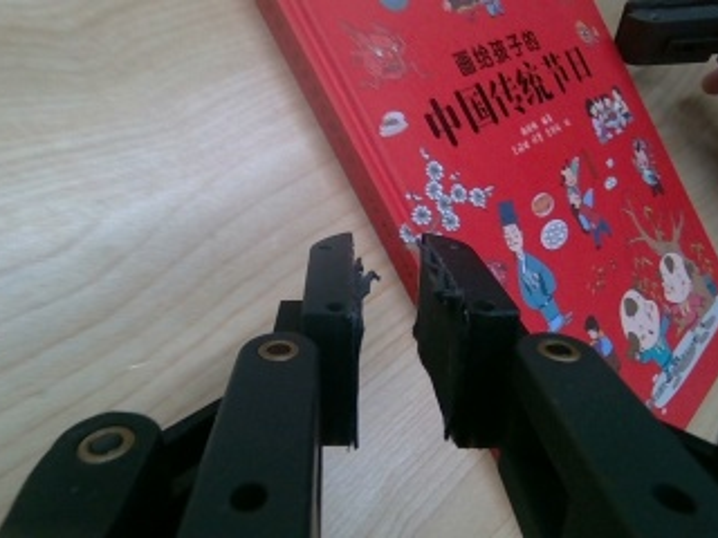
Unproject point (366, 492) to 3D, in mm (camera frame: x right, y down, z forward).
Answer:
(2, 64, 139)

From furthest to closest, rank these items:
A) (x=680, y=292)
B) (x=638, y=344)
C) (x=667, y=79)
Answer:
(x=667, y=79)
(x=680, y=292)
(x=638, y=344)

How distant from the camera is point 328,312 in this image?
0.069m

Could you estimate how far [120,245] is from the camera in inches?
4.66

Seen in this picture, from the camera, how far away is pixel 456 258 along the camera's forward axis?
93mm

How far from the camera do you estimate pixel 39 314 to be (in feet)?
0.350

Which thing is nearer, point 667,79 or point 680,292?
point 680,292

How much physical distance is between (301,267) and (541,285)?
3.58 inches

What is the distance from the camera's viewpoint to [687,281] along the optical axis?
0.752ft

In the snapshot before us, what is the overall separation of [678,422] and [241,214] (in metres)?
0.195

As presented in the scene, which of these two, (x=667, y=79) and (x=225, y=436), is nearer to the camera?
(x=225, y=436)

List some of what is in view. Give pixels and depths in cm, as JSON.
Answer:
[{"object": "red book", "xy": [537, 144], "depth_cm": 19.5}]

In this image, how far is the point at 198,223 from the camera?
13.0 centimetres

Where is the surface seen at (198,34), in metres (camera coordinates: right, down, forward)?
(-0.047, -0.069, 0.141)

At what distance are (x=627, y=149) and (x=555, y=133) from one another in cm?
4.9

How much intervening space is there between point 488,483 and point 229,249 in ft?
0.370

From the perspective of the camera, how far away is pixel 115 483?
0.047m

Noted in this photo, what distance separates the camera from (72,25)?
0.403 feet
